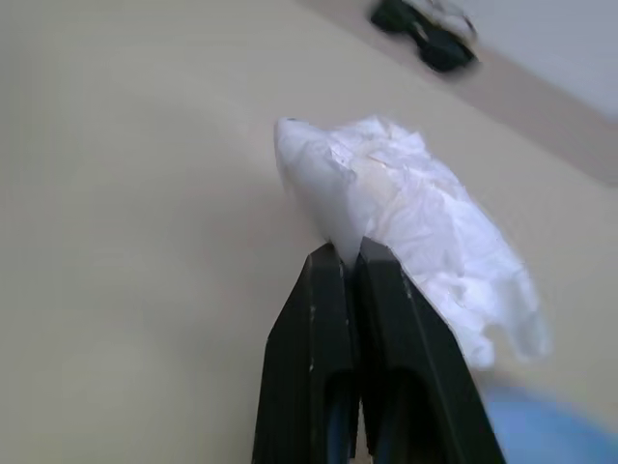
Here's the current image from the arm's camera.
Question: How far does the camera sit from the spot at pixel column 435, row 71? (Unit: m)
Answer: Estimated at 0.450 meters.

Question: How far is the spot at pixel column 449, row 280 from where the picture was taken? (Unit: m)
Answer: The camera is 0.120 meters from the spot at pixel column 449, row 280.

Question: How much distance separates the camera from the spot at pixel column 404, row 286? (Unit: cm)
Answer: 7.0 centimeters.

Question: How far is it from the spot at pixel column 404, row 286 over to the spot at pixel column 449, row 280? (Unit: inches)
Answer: ~2.3 inches

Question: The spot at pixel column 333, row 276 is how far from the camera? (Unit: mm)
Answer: The spot at pixel column 333, row 276 sits about 72 millimeters away.

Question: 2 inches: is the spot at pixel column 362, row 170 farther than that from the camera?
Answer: Yep.

